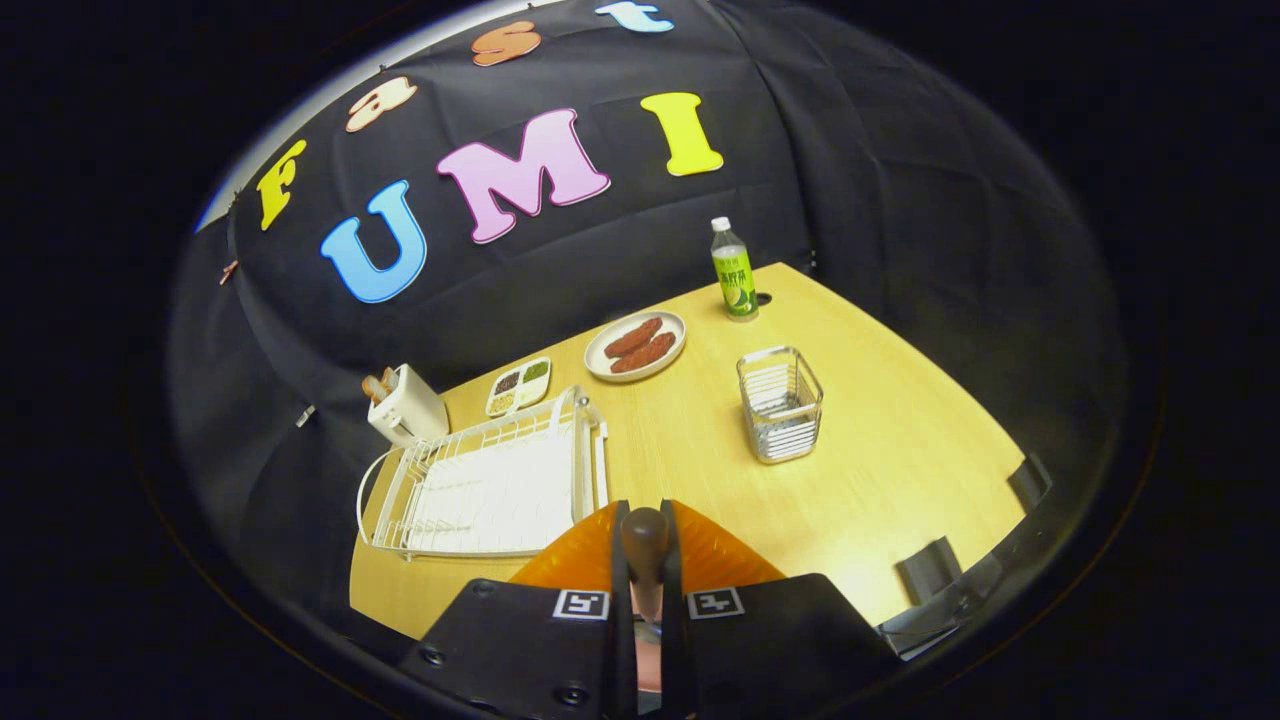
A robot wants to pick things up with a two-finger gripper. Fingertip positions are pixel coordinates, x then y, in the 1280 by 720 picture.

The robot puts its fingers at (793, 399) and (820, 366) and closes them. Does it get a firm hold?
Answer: Yes

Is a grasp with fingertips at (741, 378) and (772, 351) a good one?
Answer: No

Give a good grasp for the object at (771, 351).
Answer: [[745, 425], [825, 404]]

